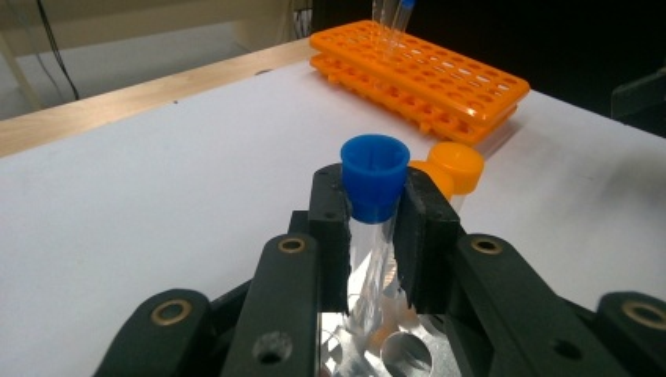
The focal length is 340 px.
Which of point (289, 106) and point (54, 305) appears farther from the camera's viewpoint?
point (289, 106)

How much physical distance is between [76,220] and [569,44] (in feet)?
3.491

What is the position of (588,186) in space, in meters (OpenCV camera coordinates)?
(0.249, -0.002, 0.330)

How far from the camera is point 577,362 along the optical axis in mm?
46

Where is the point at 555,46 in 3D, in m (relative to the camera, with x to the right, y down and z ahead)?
(0.578, -0.370, 0.878)

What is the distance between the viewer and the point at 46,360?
0.178 m

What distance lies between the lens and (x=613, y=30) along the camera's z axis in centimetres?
77.6

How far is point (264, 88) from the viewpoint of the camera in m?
0.412

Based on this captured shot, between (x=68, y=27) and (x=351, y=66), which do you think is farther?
(x=68, y=27)

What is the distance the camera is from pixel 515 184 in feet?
1.061

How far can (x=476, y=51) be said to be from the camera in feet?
3.440

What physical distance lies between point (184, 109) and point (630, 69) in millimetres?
957

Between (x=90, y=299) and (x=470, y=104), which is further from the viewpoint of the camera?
(x=470, y=104)

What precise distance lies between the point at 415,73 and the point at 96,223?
0.326 metres

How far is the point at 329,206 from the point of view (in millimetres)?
84

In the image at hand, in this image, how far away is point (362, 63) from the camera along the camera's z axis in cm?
38.4

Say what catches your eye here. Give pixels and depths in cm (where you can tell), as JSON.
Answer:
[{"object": "blue cap", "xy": [374, 173]}, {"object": "orange rack", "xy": [424, 74], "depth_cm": 37.8}]

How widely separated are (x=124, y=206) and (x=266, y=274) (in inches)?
9.58
